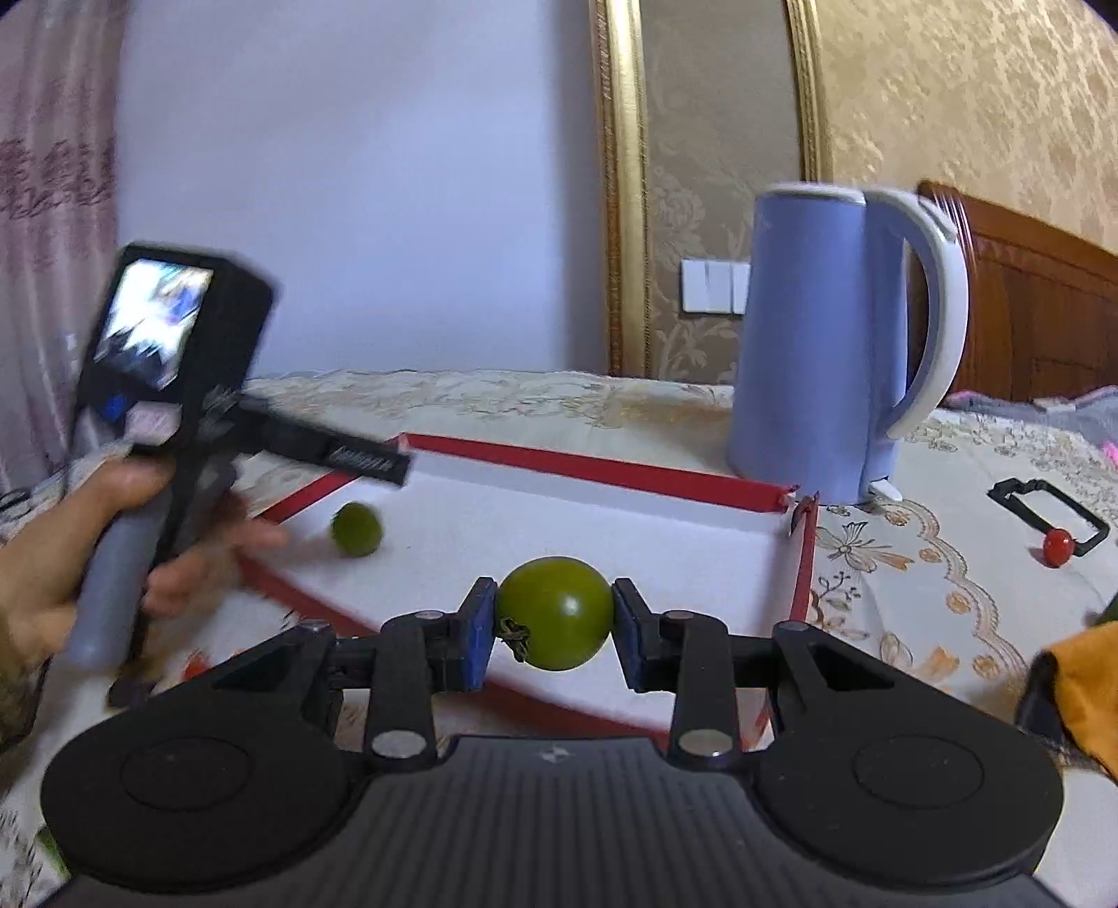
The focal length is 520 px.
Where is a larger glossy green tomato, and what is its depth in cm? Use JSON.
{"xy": [556, 612], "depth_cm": 12.1}
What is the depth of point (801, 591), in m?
0.23
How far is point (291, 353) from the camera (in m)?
1.03
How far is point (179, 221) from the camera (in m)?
0.90
